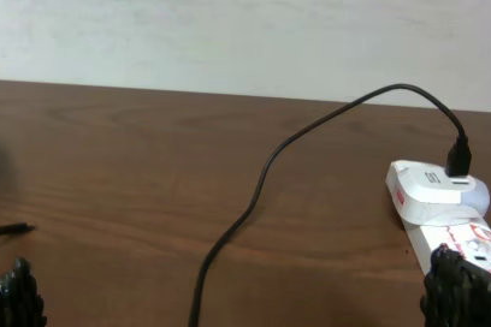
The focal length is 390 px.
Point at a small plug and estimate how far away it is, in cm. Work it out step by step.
Pixel: (459, 158)
Edges: (455, 176), (463, 136)
Apparent size = √((463 − 455)² + (176 − 136)²) = 41 px
Real size ≈ 3.5 cm
Distance = focal length × real size / apparent size = 390 × 3.5 / 41 = 33.3 cm
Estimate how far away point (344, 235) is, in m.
0.348
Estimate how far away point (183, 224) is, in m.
0.359
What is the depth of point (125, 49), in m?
0.605
